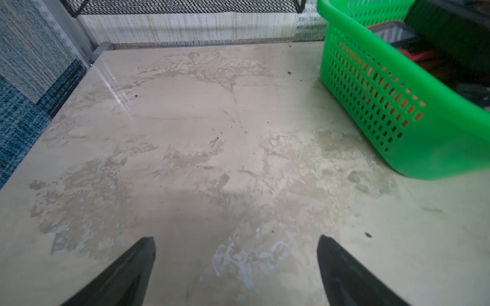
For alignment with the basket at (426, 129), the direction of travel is right.
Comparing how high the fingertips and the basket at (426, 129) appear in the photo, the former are lower.
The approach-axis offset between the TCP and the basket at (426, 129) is 6 cm.
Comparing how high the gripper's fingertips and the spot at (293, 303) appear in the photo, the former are higher.
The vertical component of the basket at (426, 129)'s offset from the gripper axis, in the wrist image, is 4 cm up.
